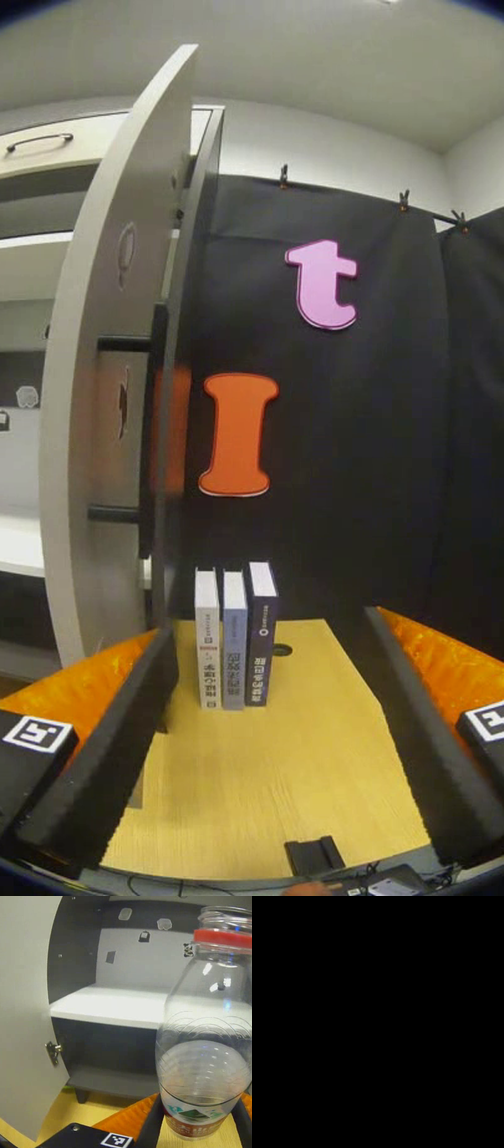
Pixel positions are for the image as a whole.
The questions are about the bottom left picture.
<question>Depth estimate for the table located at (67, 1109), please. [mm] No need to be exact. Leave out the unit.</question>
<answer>421</answer>
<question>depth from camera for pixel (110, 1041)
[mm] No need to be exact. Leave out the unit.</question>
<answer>539</answer>
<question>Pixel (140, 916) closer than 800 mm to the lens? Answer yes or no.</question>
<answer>yes</answer>
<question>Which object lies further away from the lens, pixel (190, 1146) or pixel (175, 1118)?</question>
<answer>pixel (190, 1146)</answer>
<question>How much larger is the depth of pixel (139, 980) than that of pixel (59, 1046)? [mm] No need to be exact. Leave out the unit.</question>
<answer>185</answer>
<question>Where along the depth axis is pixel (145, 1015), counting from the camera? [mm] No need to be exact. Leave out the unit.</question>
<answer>312</answer>
